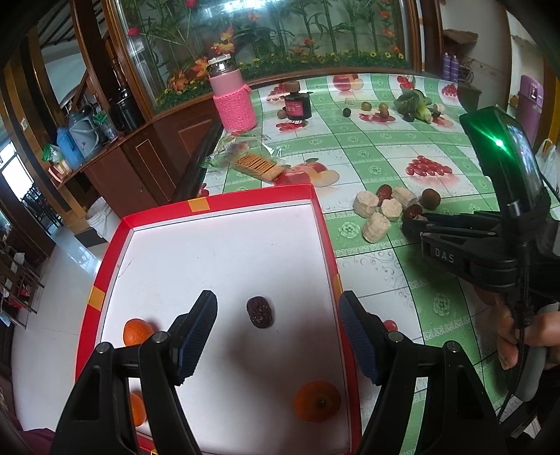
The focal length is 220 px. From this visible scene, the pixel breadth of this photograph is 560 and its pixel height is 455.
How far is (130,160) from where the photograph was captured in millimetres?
1046

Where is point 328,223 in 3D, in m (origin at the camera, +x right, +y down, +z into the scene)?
(0.055, -0.015, 0.233)

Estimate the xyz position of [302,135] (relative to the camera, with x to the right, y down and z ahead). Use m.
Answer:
(0.046, -0.191, 0.375)

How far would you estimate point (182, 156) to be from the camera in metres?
1.268

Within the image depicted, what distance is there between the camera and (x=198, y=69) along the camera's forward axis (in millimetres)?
883

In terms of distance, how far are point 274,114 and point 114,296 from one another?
1.686ft

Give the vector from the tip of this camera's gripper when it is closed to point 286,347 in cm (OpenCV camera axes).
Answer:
(0.7, 5.1, 2.2)

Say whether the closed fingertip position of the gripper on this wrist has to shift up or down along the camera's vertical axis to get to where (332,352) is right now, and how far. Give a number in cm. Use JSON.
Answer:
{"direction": "down", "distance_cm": 5.4}

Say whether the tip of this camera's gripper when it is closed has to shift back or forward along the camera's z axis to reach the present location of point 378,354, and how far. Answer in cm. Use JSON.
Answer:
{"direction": "back", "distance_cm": 6.6}

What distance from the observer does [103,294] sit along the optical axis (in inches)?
7.35

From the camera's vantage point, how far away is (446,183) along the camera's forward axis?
9.22 inches

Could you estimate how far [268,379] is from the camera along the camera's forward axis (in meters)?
0.137

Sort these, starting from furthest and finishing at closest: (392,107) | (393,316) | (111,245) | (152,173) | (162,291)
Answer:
(152,173) > (392,107) > (111,245) > (162,291) > (393,316)

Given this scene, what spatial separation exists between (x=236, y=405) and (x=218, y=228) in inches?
7.22

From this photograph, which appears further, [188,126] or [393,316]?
[188,126]

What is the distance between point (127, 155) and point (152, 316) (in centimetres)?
129.2

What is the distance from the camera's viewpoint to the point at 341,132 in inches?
14.19

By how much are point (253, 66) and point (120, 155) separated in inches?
37.69

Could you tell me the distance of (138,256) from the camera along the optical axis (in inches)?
9.15

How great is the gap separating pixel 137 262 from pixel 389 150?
1.326 feet

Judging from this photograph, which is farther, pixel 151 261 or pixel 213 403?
pixel 151 261

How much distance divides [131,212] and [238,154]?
140.7cm

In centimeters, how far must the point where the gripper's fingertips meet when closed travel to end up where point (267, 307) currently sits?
3.8

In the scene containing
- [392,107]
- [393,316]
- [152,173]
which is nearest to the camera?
[393,316]

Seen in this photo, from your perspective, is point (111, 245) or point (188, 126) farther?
point (188, 126)

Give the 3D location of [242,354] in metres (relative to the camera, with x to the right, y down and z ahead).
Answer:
(-0.028, 0.093, 0.151)

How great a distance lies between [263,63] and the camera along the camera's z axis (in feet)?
3.167
